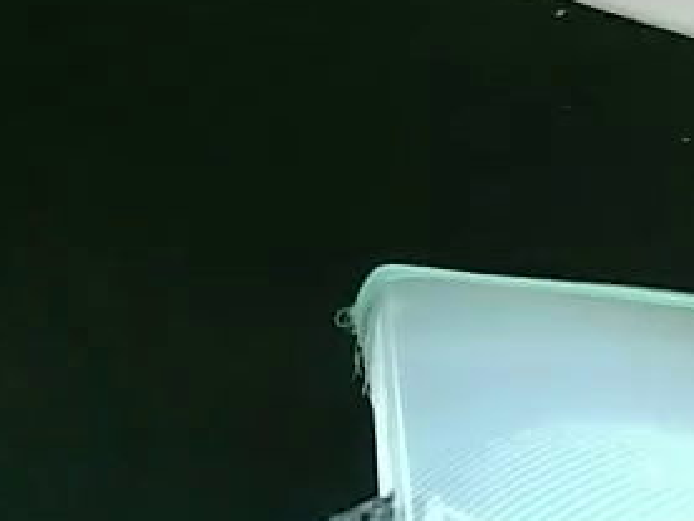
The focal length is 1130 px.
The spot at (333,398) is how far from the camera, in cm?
About 34.2 centimeters
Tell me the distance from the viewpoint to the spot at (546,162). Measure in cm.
About 38.4 centimeters
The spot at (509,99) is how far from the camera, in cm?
About 39.5 centimeters
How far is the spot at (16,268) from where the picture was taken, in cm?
About 35.9 centimeters
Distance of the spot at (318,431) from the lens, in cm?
About 33.8 centimeters
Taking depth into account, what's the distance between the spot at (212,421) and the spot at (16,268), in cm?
About 7.6 centimeters
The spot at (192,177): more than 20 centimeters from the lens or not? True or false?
True
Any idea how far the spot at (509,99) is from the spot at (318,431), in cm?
About 13.7 centimeters
